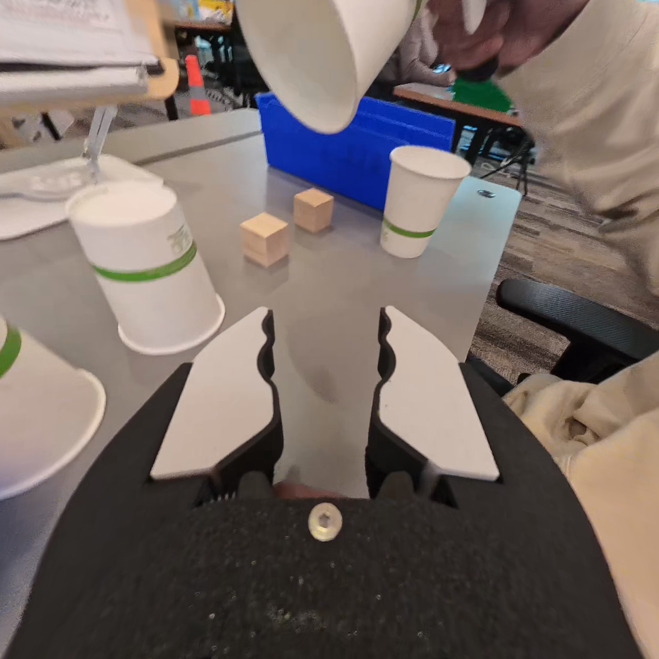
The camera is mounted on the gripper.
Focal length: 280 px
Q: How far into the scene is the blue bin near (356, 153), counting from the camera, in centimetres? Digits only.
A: 41.4
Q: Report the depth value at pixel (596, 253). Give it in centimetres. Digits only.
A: 200.6
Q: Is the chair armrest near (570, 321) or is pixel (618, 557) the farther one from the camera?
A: chair armrest near (570, 321)
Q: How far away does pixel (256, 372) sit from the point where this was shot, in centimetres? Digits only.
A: 8.7
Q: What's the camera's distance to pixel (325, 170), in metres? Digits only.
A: 0.466
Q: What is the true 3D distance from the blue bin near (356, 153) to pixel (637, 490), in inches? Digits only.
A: 18.9
